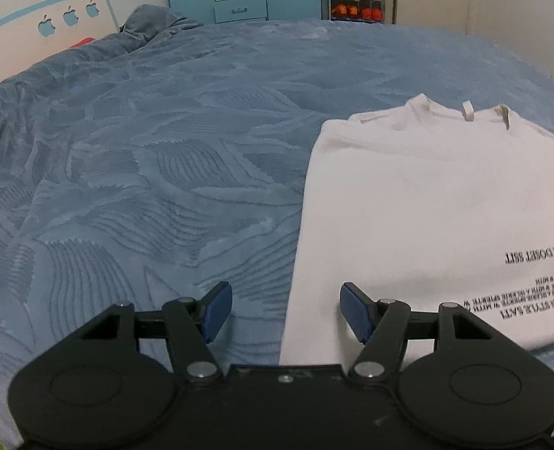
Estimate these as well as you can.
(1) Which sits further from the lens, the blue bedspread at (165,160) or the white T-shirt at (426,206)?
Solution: The blue bedspread, it's more distant.
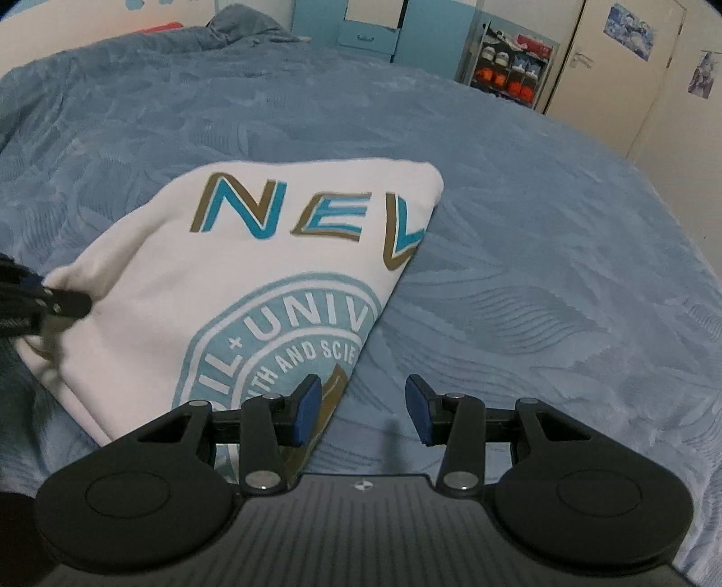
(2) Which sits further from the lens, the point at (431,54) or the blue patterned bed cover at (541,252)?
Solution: The point at (431,54), it's more distant.
